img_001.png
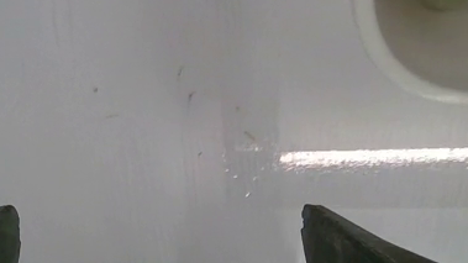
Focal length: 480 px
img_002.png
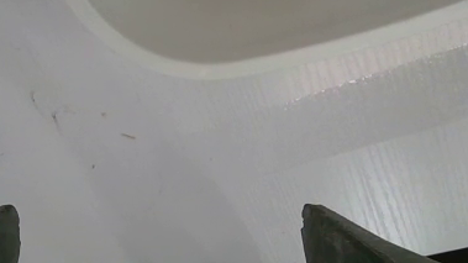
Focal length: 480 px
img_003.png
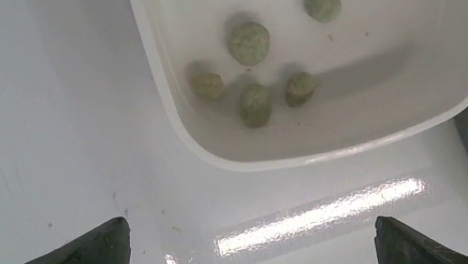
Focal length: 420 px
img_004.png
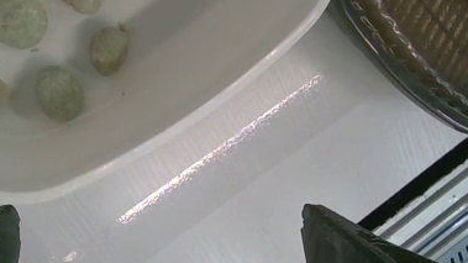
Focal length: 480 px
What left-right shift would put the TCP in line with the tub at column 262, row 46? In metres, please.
The lateral move that lines the hand up with the tub at column 262, row 46 is 0.062 meters right.
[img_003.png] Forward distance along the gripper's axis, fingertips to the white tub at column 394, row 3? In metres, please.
The approach depth from the fingertips to the white tub at column 394, row 3 is about 0.287 meters.
